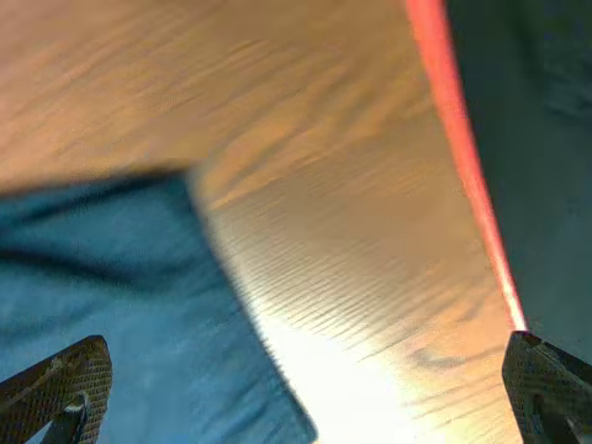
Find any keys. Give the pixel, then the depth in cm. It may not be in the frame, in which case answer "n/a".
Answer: n/a
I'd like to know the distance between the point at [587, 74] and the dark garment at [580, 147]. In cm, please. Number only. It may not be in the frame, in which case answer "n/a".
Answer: 6
